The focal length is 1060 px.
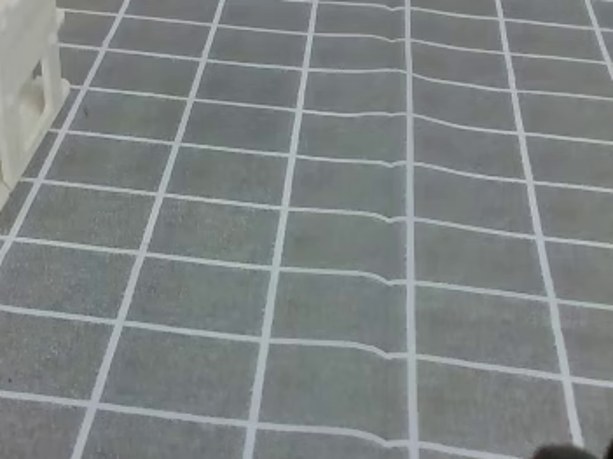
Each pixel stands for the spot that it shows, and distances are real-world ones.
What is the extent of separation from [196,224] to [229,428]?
0.343 ft

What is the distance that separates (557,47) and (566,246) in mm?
171

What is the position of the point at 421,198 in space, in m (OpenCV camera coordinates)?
(0.044, -0.012, 0.416)

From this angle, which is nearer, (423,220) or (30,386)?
(30,386)

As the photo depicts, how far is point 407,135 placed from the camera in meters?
0.46

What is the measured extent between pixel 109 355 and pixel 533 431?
0.423ft

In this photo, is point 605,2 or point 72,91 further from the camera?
point 605,2

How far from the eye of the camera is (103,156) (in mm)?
419

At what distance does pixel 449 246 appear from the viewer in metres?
0.39

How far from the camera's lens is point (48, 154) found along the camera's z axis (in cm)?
41.7

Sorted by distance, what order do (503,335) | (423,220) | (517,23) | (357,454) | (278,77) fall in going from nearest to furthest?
(357,454) → (503,335) → (423,220) → (278,77) → (517,23)

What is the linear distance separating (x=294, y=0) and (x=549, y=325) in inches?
10.38

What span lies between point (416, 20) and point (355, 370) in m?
0.27

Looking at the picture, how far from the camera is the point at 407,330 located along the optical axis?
349mm

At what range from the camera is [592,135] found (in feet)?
1.54

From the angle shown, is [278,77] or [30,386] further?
[278,77]

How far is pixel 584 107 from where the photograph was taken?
1.609ft

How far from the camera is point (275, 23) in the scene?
0.54m

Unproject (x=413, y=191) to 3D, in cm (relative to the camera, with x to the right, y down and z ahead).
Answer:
(4.1, -1.5, 42.1)

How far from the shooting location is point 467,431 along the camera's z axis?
1.030 ft

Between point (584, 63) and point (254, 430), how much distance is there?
29.8 cm

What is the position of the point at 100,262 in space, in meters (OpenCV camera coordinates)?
(-0.071, 0.011, 0.362)

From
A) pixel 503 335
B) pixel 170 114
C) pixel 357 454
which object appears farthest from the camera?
pixel 170 114
